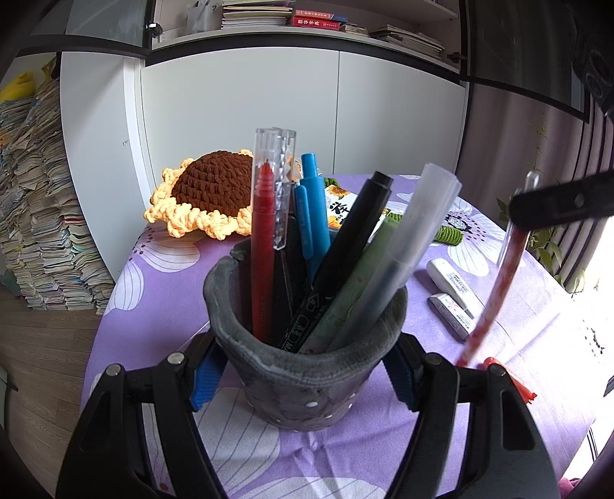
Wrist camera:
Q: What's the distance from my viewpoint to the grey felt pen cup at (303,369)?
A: 5.5 cm
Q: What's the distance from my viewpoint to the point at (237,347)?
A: 5.7 cm
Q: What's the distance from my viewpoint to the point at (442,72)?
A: 54.1 cm
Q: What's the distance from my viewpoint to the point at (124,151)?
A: 40.5 cm
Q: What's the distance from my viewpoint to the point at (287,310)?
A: 9.9 cm
